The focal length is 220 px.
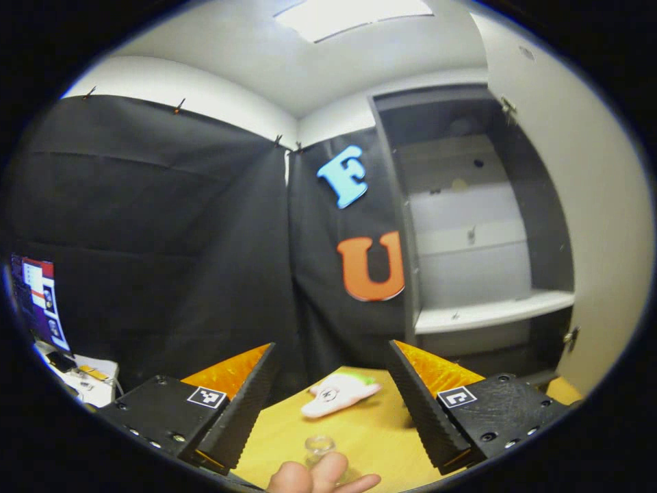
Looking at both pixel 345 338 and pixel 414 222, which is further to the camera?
pixel 345 338

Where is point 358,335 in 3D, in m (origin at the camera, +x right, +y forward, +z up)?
(0.114, 0.788, -0.398)

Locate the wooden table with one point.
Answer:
(381, 438)

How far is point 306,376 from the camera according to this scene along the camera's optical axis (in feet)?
2.828

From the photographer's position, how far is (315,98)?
168.4 centimetres

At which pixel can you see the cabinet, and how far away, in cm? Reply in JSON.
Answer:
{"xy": [470, 233], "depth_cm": 49.2}

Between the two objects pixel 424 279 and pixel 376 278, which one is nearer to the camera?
pixel 424 279

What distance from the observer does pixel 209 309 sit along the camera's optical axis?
0.692m

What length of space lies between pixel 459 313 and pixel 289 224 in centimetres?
84.5

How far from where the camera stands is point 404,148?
61.2 cm

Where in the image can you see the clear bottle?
[317,446]

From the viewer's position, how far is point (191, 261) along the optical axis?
714mm

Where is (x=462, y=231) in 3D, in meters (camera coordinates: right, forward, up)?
(0.357, 0.503, 0.048)

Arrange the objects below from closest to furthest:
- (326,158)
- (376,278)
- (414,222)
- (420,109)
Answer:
1. (420,109)
2. (414,222)
3. (376,278)
4. (326,158)

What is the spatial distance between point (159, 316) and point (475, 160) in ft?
3.940

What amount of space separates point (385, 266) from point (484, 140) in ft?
2.052

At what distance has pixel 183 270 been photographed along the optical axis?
685 mm

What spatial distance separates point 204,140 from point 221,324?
87.6cm

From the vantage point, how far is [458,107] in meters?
0.366

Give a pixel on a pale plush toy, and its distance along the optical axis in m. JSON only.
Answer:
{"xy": [340, 395], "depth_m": 0.418}

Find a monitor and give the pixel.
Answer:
[39, 301]

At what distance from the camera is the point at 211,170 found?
0.778 m
